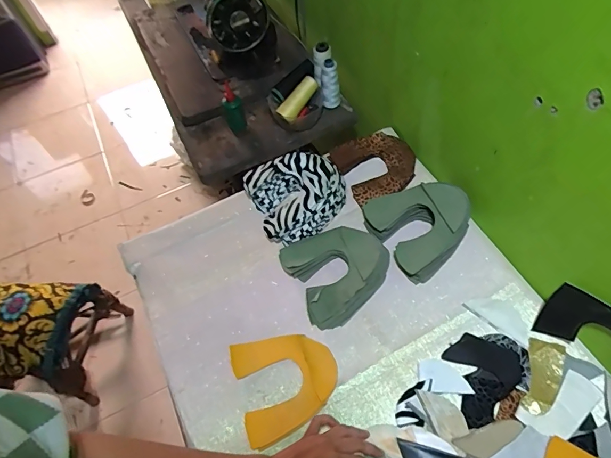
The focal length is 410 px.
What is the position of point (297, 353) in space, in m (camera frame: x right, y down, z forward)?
(-0.012, 0.198, 0.648)

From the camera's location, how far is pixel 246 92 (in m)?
1.028

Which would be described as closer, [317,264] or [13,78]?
[317,264]

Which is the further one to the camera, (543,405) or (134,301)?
(134,301)

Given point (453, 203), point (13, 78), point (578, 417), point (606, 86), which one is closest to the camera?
point (606, 86)

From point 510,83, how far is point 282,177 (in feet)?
1.384

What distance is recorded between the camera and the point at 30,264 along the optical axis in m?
1.604

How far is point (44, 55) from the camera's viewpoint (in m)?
2.266

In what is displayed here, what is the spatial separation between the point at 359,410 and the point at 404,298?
0.644 feet

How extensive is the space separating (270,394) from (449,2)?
2.094ft

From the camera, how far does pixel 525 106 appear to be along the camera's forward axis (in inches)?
20.74

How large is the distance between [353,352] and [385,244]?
0.693 ft

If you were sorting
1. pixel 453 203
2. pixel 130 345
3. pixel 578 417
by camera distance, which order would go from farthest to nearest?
1. pixel 130 345
2. pixel 453 203
3. pixel 578 417

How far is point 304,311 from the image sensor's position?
2.261ft

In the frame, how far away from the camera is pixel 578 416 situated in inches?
22.15

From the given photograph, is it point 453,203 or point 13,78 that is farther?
point 13,78

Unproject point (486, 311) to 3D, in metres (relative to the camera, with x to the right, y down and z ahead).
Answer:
(0.296, 0.135, 0.654)

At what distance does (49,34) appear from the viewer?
2.286 metres

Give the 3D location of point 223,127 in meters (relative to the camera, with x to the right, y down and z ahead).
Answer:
(-0.189, -0.236, 0.954)

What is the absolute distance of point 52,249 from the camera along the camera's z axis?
5.434 feet

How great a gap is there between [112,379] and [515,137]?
141.4 cm

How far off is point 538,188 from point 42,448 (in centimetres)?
63.5

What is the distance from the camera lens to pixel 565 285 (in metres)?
0.584
